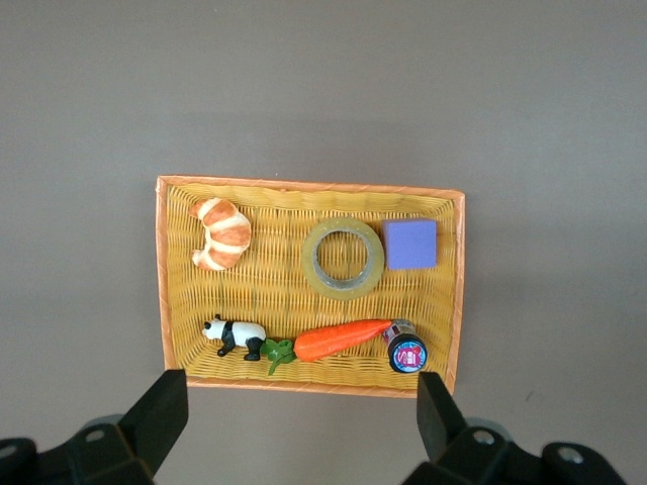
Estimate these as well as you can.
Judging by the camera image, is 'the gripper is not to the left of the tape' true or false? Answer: false
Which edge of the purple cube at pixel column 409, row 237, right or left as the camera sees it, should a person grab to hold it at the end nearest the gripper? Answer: left
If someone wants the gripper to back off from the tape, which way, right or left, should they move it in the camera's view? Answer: left
